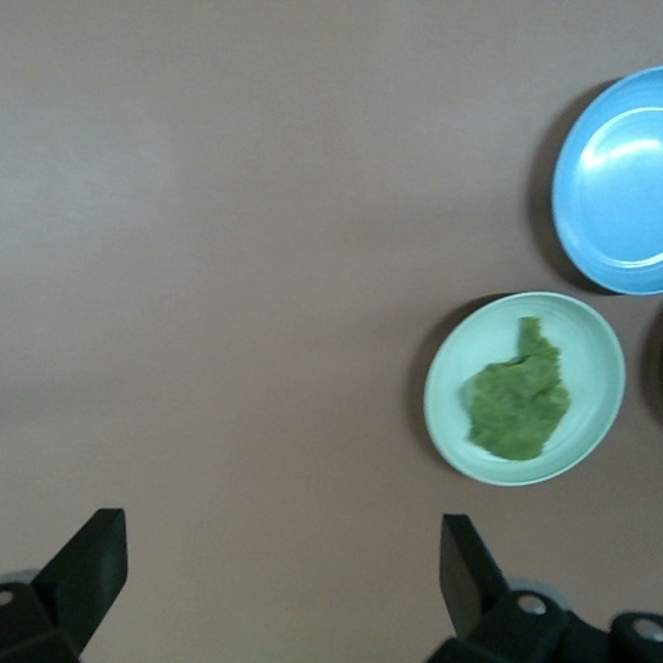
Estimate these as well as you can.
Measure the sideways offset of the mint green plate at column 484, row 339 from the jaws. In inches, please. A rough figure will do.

It comes to 7 in right.

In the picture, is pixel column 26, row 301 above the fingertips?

Yes.

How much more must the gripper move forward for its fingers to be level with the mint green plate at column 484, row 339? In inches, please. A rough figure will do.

14 in in the pointing direction.

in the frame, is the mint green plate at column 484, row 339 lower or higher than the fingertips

The mint green plate at column 484, row 339 is higher in the frame.

